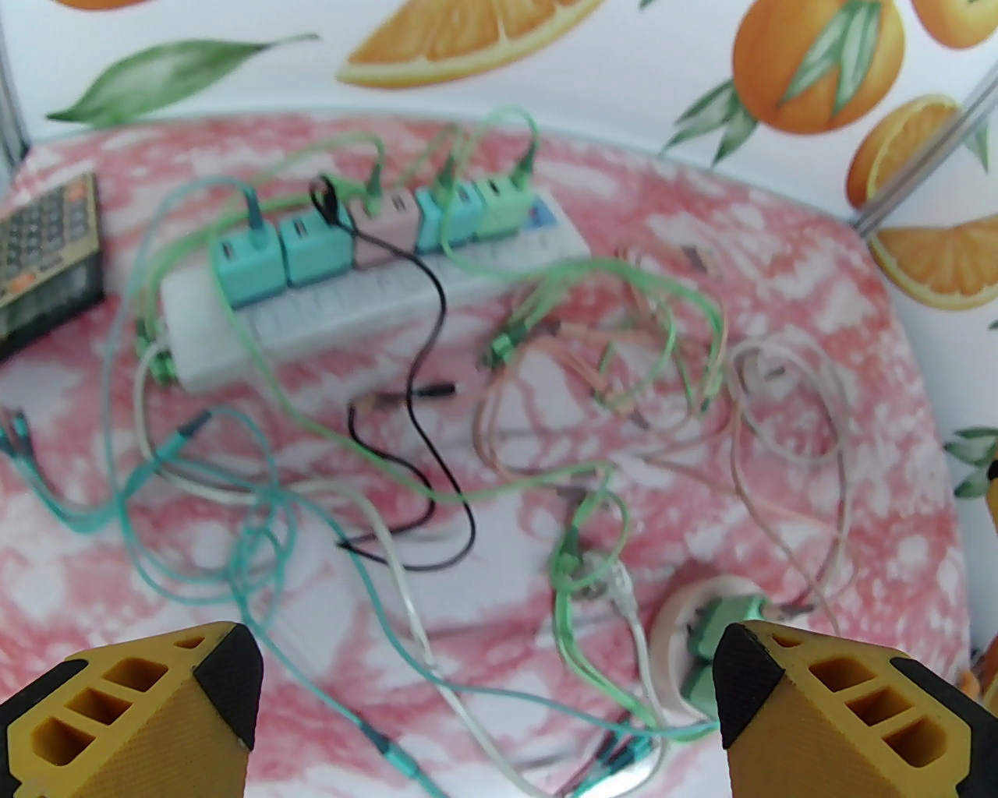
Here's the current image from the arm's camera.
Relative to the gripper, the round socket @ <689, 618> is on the right.
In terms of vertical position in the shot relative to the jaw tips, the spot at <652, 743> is further down.
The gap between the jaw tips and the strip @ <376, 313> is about 25 centimetres.
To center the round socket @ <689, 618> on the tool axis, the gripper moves 14 centimetres to the right and 17 centimetres down.
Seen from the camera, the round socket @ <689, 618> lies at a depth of 29 centimetres.
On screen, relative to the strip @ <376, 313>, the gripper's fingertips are lower.
